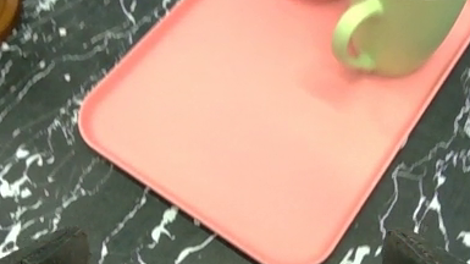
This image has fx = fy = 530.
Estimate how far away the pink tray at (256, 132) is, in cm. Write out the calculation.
Real size ≈ 22.0 cm
Edge pixels: (181, 1), (399, 146)
Size in pixels = √((399 - 181)² + (146 - 1)²) = 262 px
Distance from the camera = focal length · real size / size in pixels = 530 · 22.0 / 262 = 44.5 cm
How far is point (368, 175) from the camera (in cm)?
39.0
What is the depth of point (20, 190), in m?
0.391
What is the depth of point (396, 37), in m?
0.372
